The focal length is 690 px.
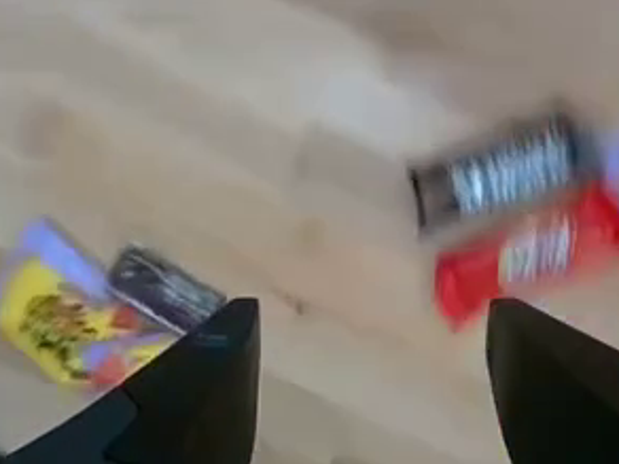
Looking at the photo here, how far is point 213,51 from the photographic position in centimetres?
30.3

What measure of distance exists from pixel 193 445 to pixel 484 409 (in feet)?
1.000

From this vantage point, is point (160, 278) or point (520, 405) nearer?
point (520, 405)

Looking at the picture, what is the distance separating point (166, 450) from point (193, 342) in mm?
27

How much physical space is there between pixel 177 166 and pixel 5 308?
0.438 ft

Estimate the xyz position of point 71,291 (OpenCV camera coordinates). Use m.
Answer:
(-0.124, 0.031, 0.361)

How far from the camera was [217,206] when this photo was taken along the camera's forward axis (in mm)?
332

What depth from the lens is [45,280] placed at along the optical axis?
1.187 feet

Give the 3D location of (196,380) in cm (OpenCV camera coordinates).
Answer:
(-1.2, 1.6, 7.7)

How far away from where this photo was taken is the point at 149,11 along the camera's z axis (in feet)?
0.991

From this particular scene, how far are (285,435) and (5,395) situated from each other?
168 millimetres

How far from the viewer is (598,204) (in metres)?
0.289

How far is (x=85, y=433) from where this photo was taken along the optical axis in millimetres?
65

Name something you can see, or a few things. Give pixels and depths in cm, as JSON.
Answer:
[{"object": "red bar", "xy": [535, 255], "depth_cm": 29.8}]

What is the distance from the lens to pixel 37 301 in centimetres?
36.7

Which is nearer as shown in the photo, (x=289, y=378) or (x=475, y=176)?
(x=475, y=176)

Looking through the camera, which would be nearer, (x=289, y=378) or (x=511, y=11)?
(x=511, y=11)

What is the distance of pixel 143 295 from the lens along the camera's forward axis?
1.153 ft
